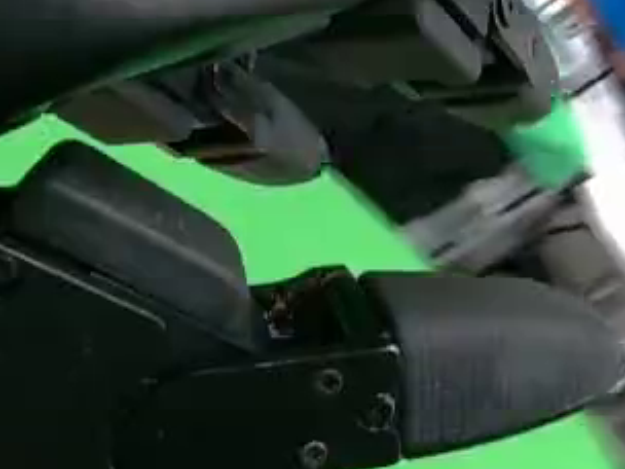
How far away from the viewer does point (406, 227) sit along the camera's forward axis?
1.050 metres

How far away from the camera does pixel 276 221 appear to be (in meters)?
0.492

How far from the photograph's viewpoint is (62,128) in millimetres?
389

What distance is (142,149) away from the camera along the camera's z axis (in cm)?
42.6

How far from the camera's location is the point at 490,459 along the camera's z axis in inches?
20.98

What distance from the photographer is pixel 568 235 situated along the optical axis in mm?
3658
